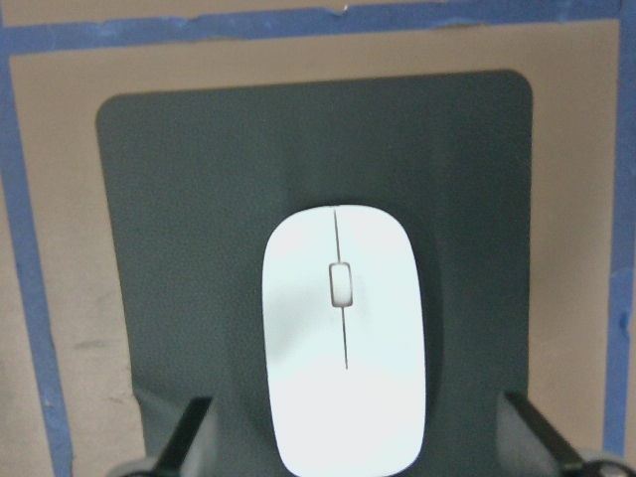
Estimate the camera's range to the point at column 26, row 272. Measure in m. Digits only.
0.180
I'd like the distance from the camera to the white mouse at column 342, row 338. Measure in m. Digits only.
0.166
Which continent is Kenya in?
Kenya is in Africa.
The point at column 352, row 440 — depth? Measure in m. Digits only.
0.174
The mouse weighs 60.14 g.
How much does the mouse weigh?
60.14 g
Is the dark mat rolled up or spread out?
The dark mat is spread out flat.
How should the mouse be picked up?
Gently, by its long sides
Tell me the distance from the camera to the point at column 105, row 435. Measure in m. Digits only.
0.194
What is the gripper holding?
Nothing
